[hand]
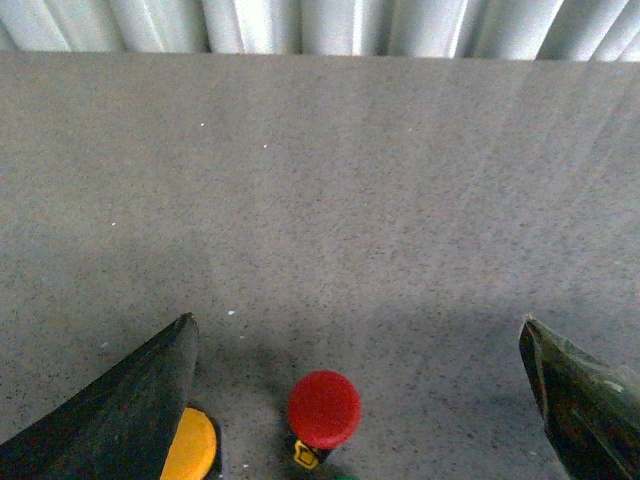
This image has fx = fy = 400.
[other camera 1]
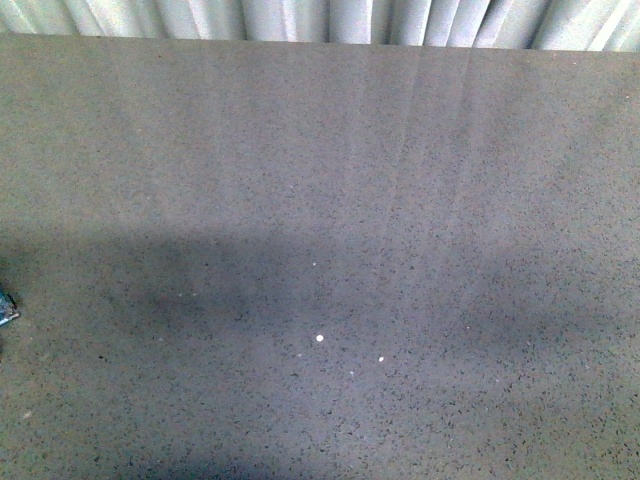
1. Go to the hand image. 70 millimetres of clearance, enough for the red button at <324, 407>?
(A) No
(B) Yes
(B) Yes
